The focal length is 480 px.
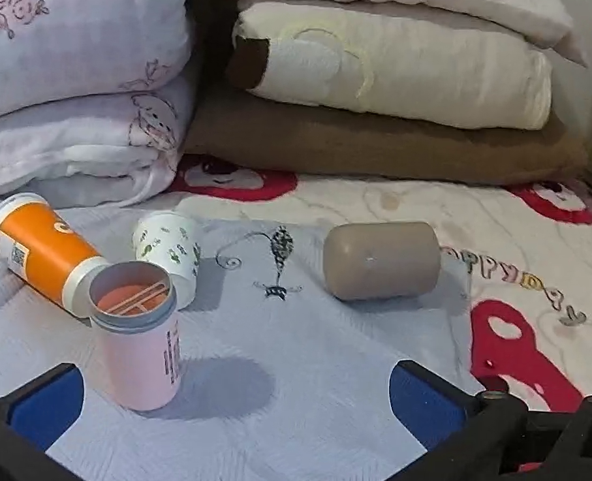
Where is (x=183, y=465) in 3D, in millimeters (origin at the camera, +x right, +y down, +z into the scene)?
(-80, 166, 324)

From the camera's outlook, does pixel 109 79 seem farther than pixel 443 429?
Yes

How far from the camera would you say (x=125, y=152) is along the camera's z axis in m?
0.556

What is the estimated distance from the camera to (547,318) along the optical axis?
538 millimetres

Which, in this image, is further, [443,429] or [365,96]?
[365,96]

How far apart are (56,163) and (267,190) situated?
0.290 metres

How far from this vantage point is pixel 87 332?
41.7 centimetres

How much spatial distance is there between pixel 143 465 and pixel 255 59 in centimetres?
49.9

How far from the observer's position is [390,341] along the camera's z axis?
45.3 centimetres

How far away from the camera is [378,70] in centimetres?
62.5

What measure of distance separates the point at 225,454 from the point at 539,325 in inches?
15.68

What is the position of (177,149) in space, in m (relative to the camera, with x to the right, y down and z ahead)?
(-0.155, -0.121, 0.624)

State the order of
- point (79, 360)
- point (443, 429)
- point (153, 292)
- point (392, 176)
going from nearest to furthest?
point (443, 429) → point (153, 292) → point (79, 360) → point (392, 176)

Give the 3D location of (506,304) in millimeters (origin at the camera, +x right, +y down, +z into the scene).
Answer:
(258, 75, 550)

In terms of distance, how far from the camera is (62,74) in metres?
0.499

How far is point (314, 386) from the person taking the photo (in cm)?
40.2

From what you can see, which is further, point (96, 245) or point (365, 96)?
point (365, 96)

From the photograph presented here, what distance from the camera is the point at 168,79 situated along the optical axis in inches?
24.25

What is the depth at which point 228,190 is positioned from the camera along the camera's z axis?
668 mm

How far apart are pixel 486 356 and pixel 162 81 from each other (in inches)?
20.34

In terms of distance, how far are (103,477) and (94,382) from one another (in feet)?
0.300

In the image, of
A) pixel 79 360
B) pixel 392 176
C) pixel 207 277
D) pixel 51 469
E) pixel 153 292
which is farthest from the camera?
pixel 392 176

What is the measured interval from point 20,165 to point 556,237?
75.7cm
